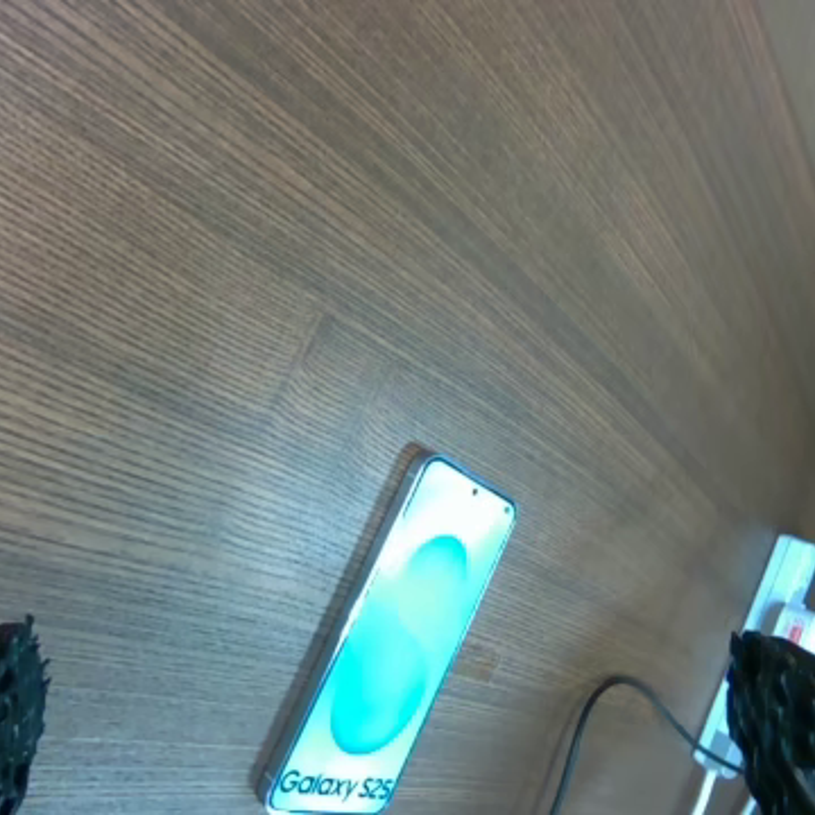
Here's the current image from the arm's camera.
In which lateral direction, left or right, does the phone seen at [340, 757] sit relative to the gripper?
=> left
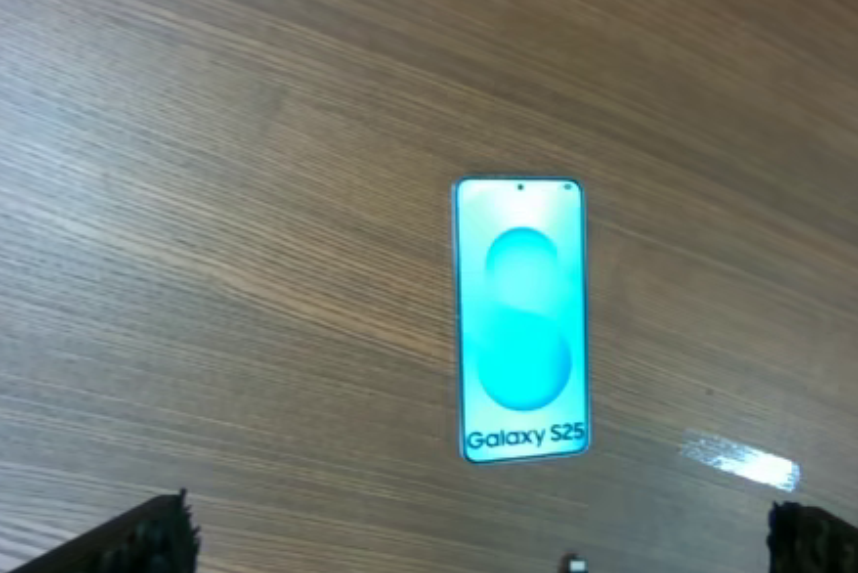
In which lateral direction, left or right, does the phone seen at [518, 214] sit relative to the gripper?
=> right
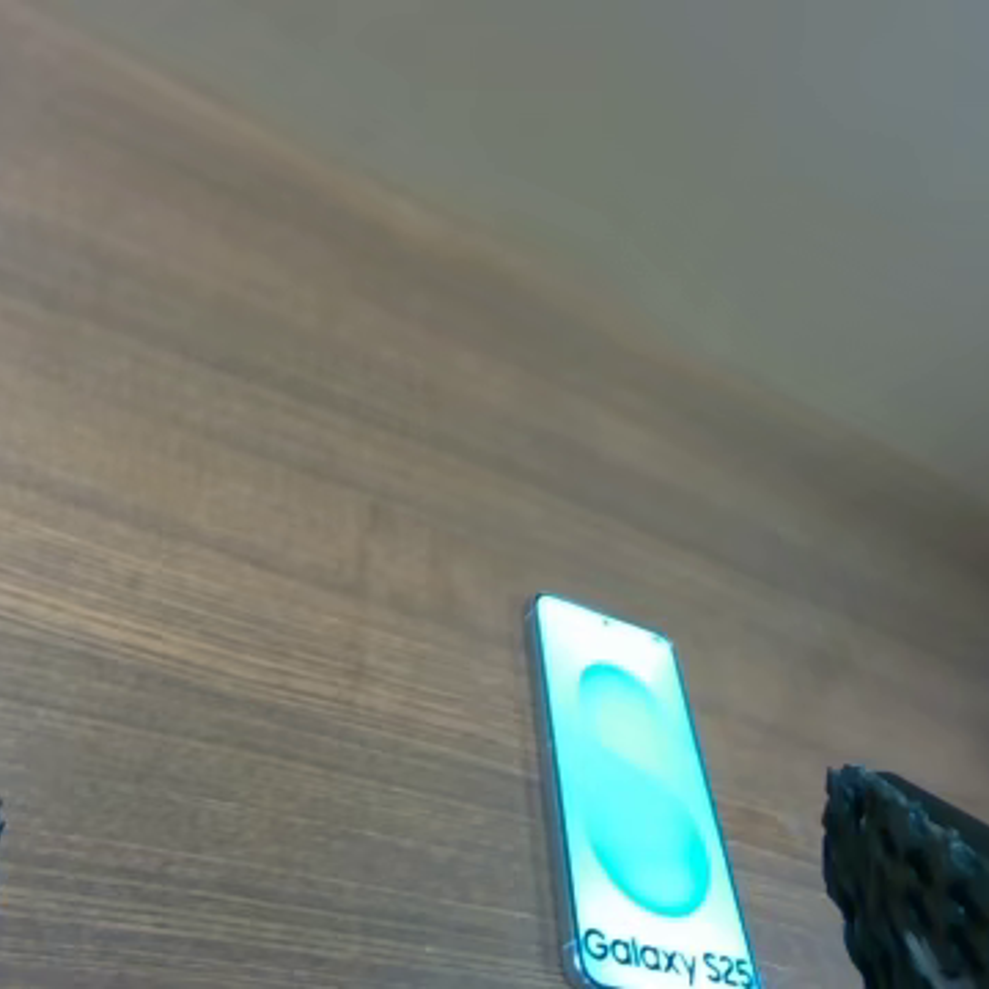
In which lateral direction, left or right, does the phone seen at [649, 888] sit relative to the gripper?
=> right
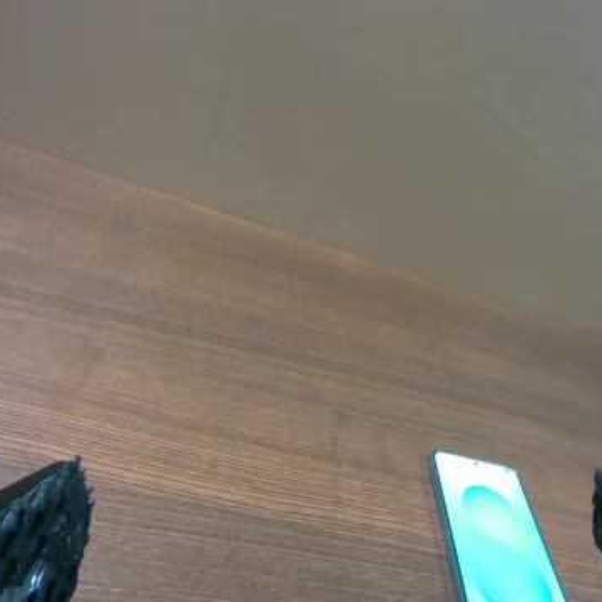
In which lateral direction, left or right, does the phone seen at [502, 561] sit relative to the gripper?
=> right
